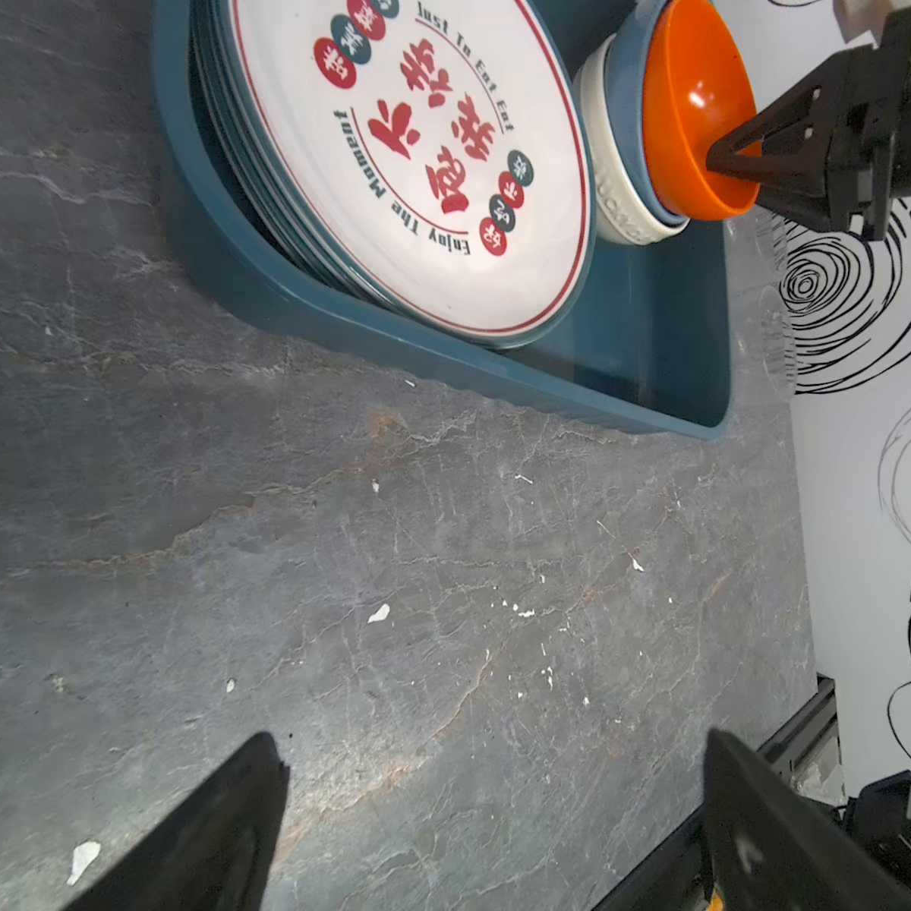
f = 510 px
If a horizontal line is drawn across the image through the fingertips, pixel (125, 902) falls below it.
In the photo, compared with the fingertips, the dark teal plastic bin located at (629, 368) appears higher.
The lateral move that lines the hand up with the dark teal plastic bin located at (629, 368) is 10.7cm to the right.
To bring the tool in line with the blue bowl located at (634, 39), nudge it right.
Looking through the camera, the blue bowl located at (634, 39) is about 27.4cm away.
